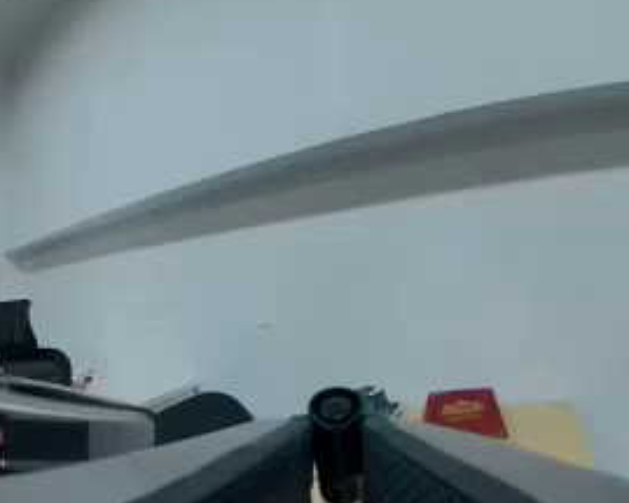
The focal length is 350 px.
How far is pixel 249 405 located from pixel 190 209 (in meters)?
0.779

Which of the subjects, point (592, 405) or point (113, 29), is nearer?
point (592, 405)

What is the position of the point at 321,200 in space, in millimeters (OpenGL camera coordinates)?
(21, 159, -1078)

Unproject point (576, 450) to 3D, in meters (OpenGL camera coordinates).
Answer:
(0.528, -0.413, -0.558)

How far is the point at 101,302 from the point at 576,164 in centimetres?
206.3

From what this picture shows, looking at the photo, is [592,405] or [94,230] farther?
[94,230]

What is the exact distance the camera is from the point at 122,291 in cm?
159.5

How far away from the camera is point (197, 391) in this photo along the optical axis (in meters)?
1.358

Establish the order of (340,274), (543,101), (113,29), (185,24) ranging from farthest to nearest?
(113,29)
(185,24)
(340,274)
(543,101)

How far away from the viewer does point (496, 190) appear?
83.5cm

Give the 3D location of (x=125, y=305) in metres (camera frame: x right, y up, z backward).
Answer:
(-0.906, -0.257, -1.586)

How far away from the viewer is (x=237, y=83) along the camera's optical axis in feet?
3.426

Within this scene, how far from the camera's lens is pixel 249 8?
103.2 centimetres

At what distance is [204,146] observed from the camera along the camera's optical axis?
110.6 cm

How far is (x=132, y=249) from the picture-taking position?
1.551 meters

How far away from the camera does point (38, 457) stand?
0.134 m

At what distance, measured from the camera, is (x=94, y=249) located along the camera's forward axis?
1.723 metres

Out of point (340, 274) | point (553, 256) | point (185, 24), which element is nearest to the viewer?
point (553, 256)

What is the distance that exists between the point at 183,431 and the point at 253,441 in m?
1.079

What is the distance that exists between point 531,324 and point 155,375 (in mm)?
1493

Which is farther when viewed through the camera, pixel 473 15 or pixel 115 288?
pixel 115 288

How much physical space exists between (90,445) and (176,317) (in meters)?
1.352

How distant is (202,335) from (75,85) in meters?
1.505
